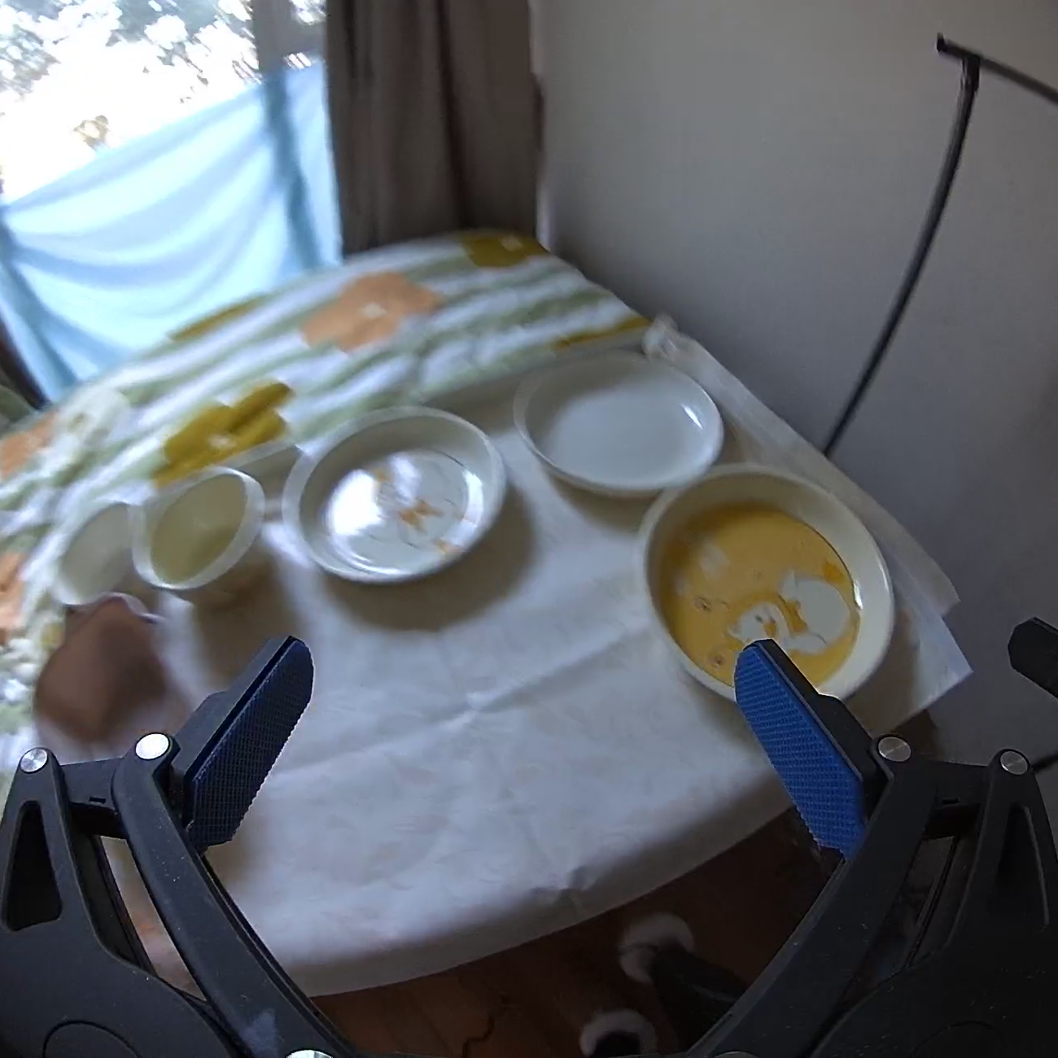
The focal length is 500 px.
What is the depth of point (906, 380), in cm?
56.0
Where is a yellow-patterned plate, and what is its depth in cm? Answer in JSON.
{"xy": [767, 583], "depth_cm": 34.4}
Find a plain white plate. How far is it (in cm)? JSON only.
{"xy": [620, 424], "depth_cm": 47.3}
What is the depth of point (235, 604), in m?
0.349
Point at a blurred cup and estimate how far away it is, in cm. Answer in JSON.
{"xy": [201, 526], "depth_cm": 36.2}
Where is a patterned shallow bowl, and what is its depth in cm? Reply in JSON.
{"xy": [396, 493], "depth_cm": 41.9}
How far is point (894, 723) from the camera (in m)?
0.270
